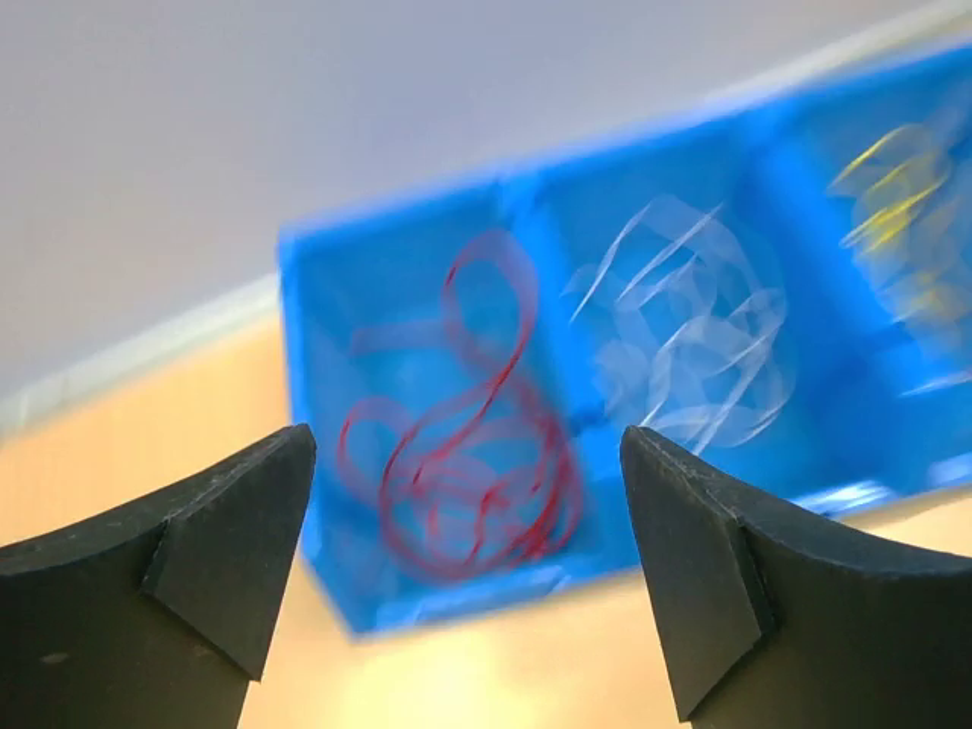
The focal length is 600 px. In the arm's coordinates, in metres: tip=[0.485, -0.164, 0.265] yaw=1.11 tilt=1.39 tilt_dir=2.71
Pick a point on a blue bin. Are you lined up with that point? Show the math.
Blue bin: at (456, 600)
Spot straight below the gripper: (540, 576)
Gap right in the picture ≈ -0.047 m
Gap up in the picture ≈ -0.011 m
Picture right, in the arm's axes = (cos(yaw), sin(yaw)) = (cos(1.11), sin(1.11)) = (0.445, 0.896)
Picture up, in the arm's axes = (-sin(yaw), cos(yaw)) = (-0.896, 0.445)
Move = gap right · picture right + gap up · picture up = -0.047 · (0.445, 0.896) + (-0.011) · (-0.896, 0.445) = (-0.011, -0.047) m
New position = tip + move = (0.485, -0.164) + (-0.011, -0.047) = (0.474, -0.211) m
Length of the move = √((-0.011)² + (-0.047)²) = 0.048 m
Lined up (within 0.02 m)? 0.048 ≥ 0.02, so no
